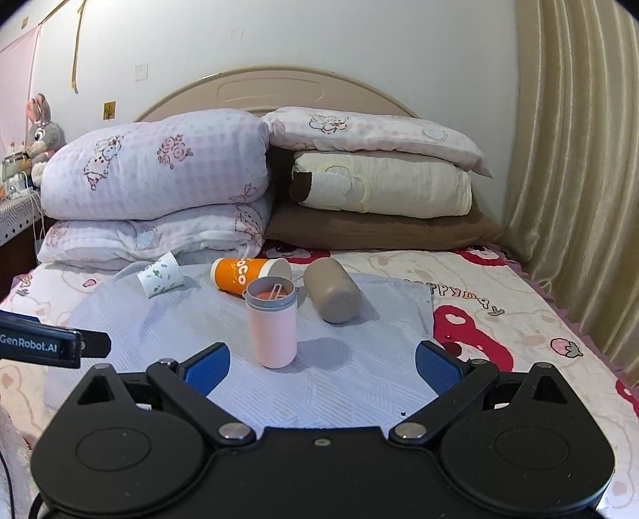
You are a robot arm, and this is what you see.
[request] More than 100 centimetres between the camera and the brown-grey cup?
[reply] Nope
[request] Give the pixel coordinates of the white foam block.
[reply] No white foam block visible
[request] distance point column 307, row 424 and point column 341, row 68
Don't use digits.
[reply] One hundred nineteen centimetres
